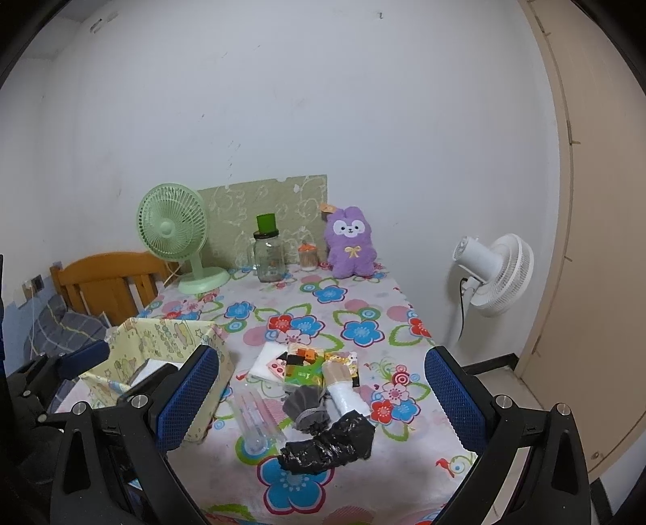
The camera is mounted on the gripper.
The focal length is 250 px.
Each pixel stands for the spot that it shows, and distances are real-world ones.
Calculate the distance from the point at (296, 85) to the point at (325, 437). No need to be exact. Roughly 85 centimetres
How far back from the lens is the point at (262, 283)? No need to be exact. Roughly 69 centimetres
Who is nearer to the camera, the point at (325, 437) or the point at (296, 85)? The point at (325, 437)
